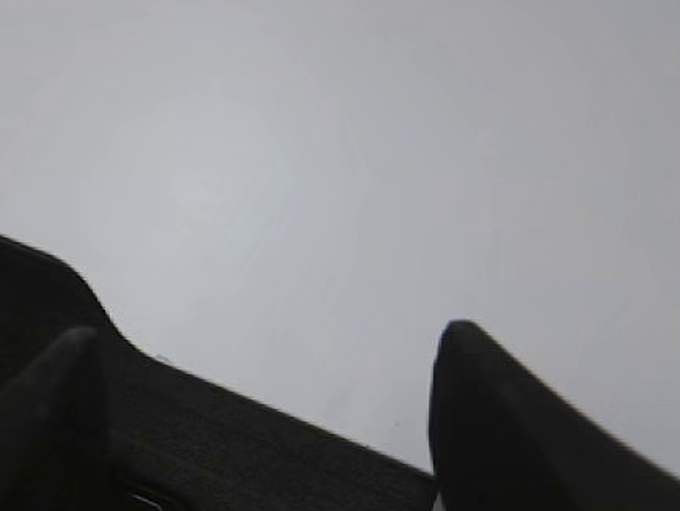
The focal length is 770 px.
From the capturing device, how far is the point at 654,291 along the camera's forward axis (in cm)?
33.0

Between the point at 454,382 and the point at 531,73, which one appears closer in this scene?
the point at 454,382

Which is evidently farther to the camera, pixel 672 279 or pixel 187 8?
pixel 187 8

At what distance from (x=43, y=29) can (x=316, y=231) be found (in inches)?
6.46

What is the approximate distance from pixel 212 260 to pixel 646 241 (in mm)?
182

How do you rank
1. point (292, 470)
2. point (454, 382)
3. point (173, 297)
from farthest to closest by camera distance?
point (292, 470)
point (173, 297)
point (454, 382)

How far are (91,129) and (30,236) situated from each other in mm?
55

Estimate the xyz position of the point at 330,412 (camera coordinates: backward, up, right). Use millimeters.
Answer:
(-309, -62, -4)

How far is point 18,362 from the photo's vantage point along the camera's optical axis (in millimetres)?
991

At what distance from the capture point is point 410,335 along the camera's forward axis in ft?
1.047

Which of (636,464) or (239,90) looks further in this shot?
(239,90)

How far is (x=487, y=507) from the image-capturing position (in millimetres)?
100

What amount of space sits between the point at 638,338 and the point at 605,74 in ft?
0.397

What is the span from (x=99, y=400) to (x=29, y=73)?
0.278m

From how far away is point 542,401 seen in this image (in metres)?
0.096

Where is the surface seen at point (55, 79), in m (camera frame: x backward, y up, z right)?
(-0.346, 0.081, -0.131)

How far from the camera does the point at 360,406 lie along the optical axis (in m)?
0.310

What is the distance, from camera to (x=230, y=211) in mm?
331

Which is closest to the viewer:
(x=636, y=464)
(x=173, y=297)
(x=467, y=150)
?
(x=636, y=464)

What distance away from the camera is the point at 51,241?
1.062 ft

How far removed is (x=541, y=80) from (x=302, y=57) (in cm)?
10.9

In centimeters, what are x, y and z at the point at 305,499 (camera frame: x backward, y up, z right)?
(-97.5, -30.3, -4.4)

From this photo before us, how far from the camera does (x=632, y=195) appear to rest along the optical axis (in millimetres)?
342
